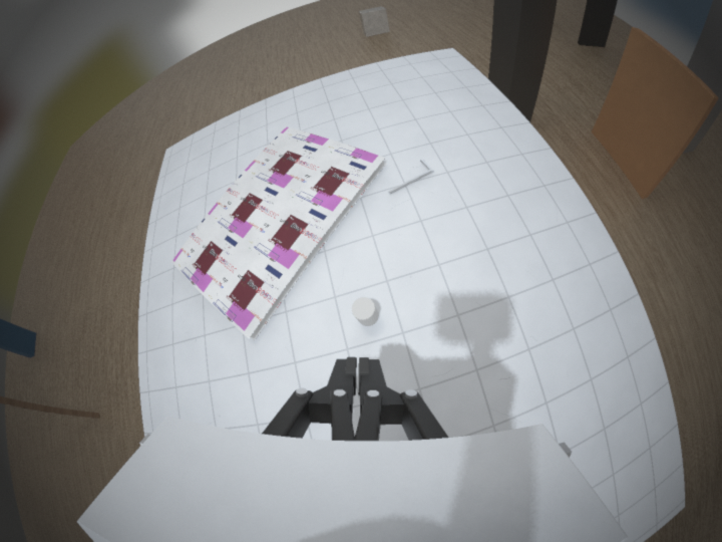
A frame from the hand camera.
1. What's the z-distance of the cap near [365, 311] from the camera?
246 millimetres
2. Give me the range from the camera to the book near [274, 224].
318 millimetres
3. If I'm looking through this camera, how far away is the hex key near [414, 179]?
316 millimetres
